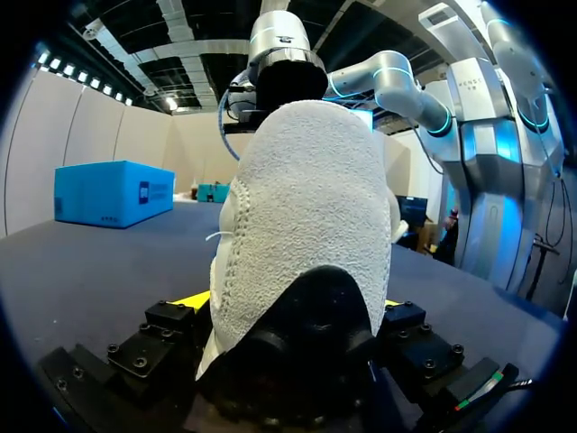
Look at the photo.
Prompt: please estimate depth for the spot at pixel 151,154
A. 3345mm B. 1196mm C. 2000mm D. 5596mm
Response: C

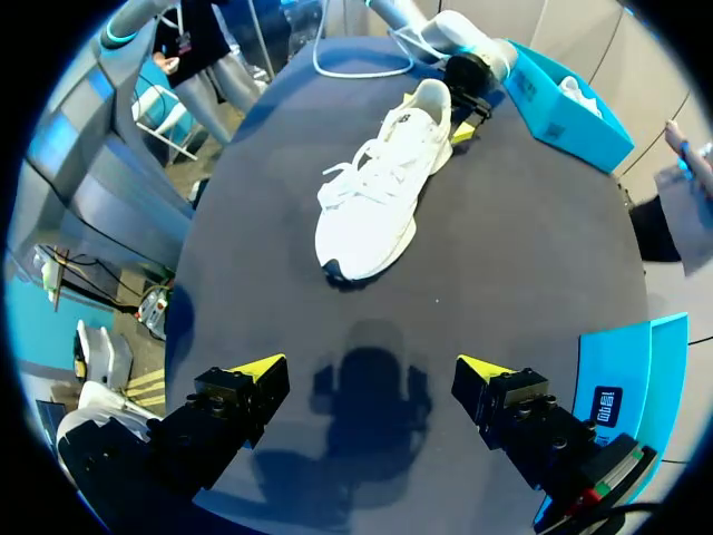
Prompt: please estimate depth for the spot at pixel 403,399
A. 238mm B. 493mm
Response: A

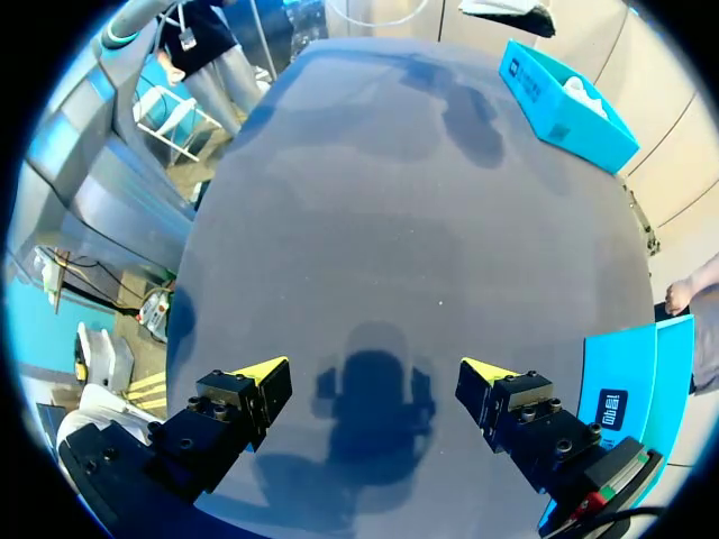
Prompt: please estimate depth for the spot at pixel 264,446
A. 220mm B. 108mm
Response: A

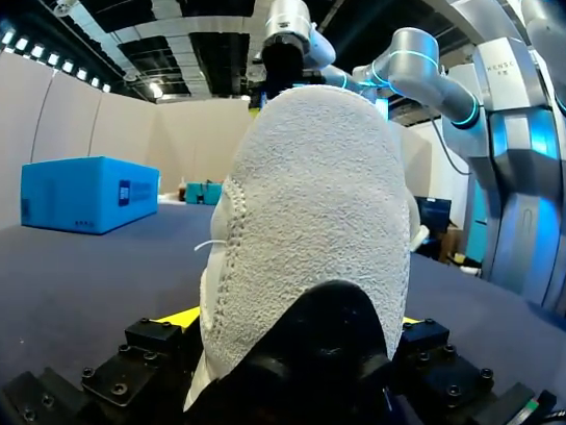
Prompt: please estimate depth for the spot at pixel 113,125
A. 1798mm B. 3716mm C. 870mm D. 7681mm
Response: A

